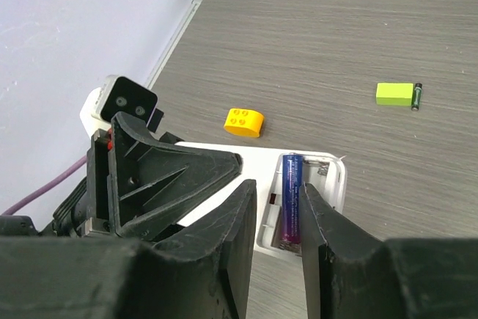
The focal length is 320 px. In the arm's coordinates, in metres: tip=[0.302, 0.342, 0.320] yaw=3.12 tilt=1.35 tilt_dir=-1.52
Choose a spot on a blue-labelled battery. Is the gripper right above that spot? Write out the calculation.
Blue-labelled battery: at (291, 160)
Going straight down, the gripper lands at: (280, 193)
Error right in the picture ~ 0.008 m
Error up in the picture ~ 0.014 m
Picture right, in the arm's axes = (cos(yaw), sin(yaw)) = (cos(3.12), sin(3.12)) = (-1.000, 0.022)
Picture up, in the arm's axes = (-sin(yaw), cos(yaw)) = (-0.022, -1.000)
Move = error right * picture right + error up * picture up = 0.008 * (-1.000, 0.022) + 0.014 * (-0.022, -1.000) = (-0.008, -0.014) m
Goal = tip + move = (0.302, 0.342) + (-0.008, -0.014) = (0.294, 0.328) m
Length of the move = sqrt((-0.008)**2 + (-0.014)**2) = 0.016 m
Lined up (within 0.02 m)? 0.016 < 0.02, so yes
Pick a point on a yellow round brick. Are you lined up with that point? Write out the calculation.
Yellow round brick: at (243, 120)
Going straight down, the gripper lands at: (280, 193)
Error right in the picture ~ -0.150 m
Error up in the picture ~ 0.219 m
Picture right, in the arm's axes = (cos(yaw), sin(yaw)) = (cos(3.12), sin(3.12)) = (-1.000, 0.022)
Picture up, in the arm's axes = (-sin(yaw), cos(yaw)) = (-0.022, -1.000)
Move = error right * picture right + error up * picture up = -0.150 * (-1.000, 0.022) + 0.219 * (-0.022, -1.000) = (0.145, -0.222) m
Goal = tip + move = (0.302, 0.342) + (0.145, -0.222) = (0.447, 0.120) m
Length of the move = sqrt(0.145**2 + (-0.222)**2) = 0.265 m
Lined up (within 0.02 m)? 0.265 >= 0.02, so no
